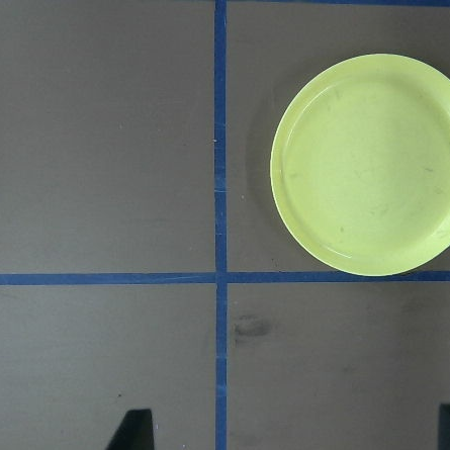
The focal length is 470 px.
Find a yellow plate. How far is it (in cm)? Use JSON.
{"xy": [377, 157], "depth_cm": 41.0}
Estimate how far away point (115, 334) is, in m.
0.42
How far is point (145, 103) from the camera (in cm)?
39.4
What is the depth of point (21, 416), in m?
0.43
